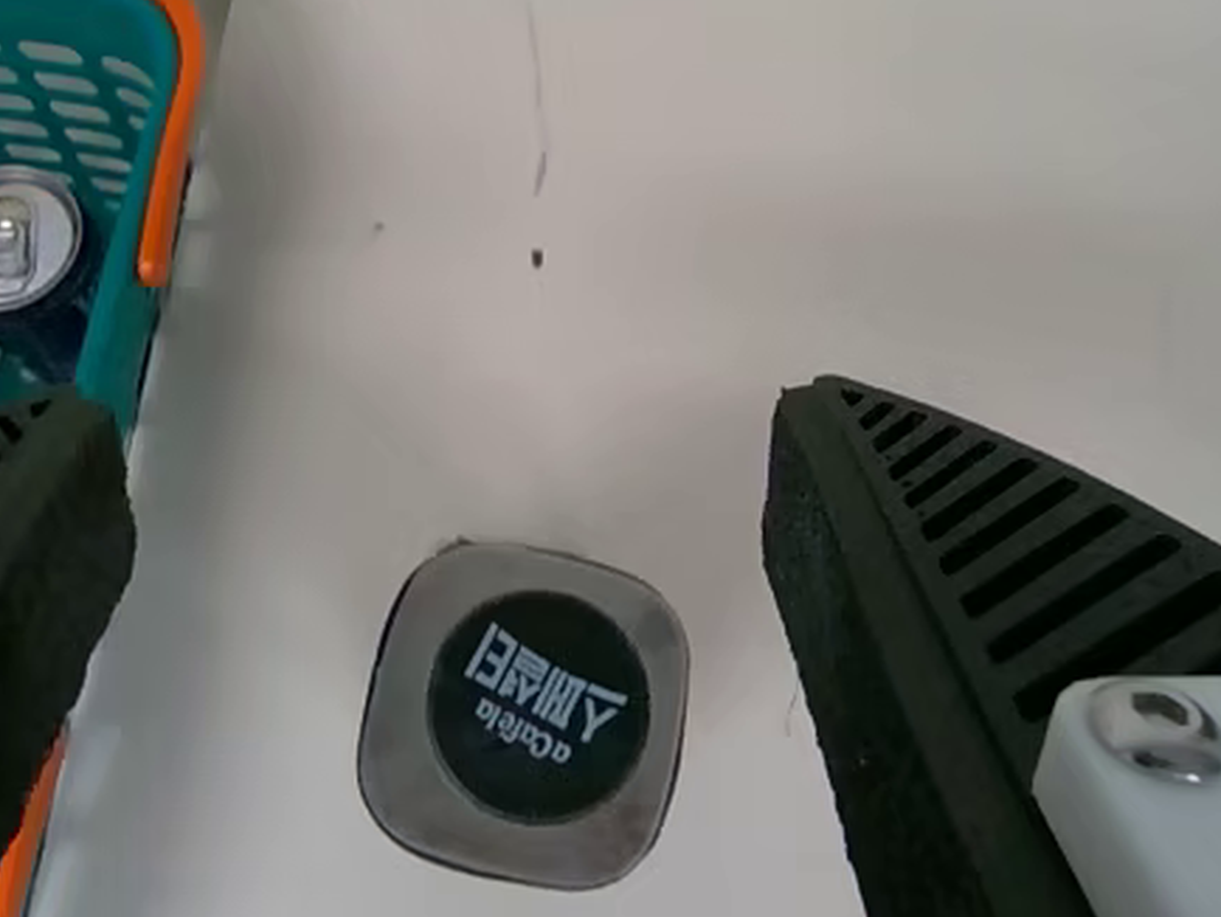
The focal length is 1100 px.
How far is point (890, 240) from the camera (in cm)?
40.8
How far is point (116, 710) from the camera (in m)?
0.338
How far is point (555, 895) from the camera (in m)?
0.325
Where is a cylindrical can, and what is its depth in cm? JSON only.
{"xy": [4, 240], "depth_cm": 37.6}
